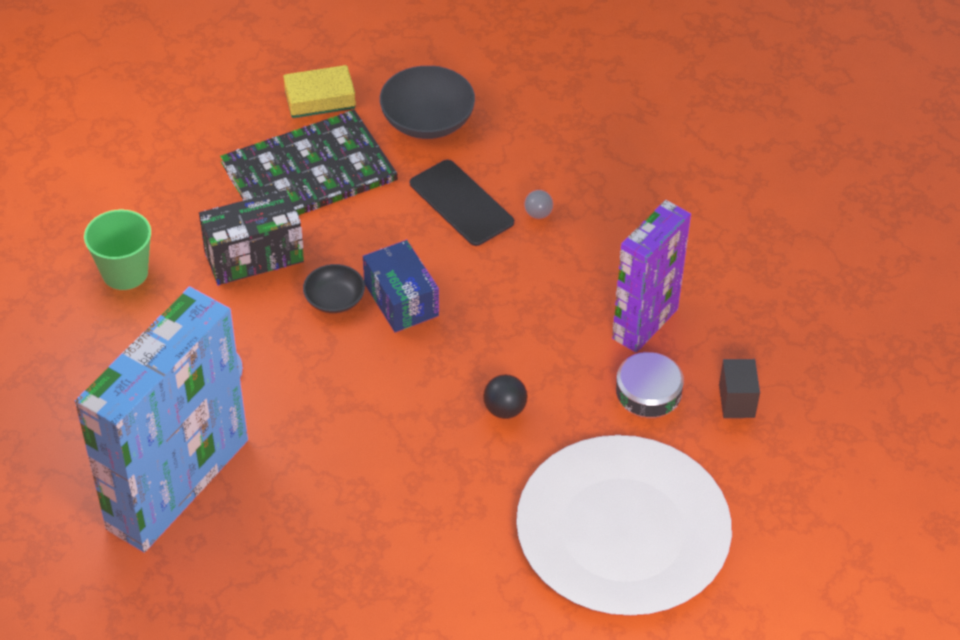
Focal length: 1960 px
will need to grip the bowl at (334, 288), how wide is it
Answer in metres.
roughly 0.08 meters
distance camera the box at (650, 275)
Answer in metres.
Roughly 2.47 meters from the viewpoint.
